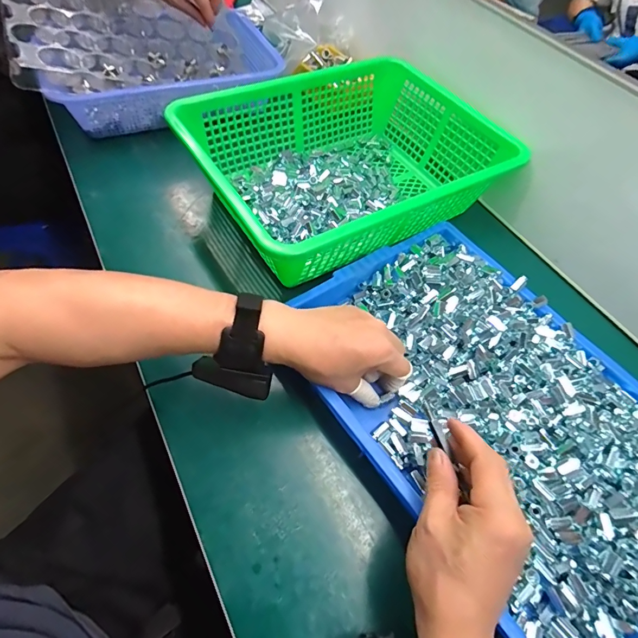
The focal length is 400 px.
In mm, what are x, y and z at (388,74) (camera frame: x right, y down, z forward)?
(110, -390, 639)

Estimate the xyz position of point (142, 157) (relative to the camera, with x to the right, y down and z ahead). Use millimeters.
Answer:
(-282, -259, 643)

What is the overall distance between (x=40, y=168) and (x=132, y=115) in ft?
1.15

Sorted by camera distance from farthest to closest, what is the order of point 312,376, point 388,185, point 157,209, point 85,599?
point 388,185 → point 157,209 → point 85,599 → point 312,376

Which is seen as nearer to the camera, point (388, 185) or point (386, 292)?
point (386, 292)

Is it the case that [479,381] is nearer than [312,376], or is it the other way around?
[312,376]

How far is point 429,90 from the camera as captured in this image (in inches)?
24.00

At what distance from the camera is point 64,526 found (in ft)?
1.46

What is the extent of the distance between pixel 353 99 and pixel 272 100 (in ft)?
0.49

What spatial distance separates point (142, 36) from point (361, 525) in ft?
2.59

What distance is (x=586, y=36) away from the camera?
1.05m

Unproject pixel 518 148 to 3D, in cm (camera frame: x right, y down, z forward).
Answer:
(25.9, -22.2, 52.1)

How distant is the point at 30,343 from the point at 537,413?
0.45 meters

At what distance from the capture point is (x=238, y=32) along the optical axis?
735 millimetres

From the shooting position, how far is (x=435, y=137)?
62.8 centimetres

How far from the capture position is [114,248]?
51.1 cm

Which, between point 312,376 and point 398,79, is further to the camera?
point 398,79

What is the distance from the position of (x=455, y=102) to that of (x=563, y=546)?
56.6 centimetres

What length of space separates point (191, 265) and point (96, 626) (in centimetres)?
40.2

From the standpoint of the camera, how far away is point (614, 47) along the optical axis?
1011mm

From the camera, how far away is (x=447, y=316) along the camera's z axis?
462 millimetres

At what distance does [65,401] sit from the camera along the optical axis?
3.410 feet

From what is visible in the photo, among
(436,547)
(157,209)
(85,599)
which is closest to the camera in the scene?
(436,547)
